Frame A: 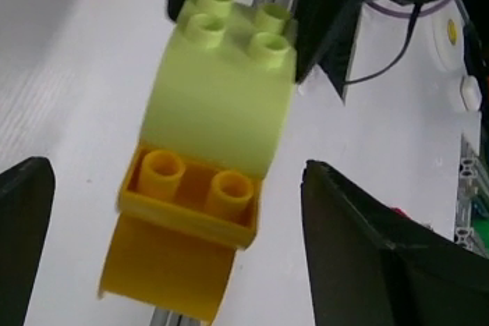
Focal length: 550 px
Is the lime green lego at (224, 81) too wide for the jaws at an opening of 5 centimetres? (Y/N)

N

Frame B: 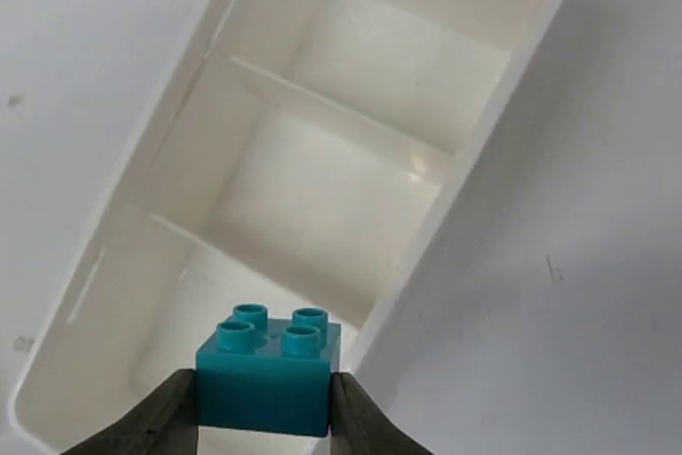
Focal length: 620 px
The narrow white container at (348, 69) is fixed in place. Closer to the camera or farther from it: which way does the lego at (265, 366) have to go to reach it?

Farther

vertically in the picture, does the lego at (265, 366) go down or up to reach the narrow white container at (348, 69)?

Up

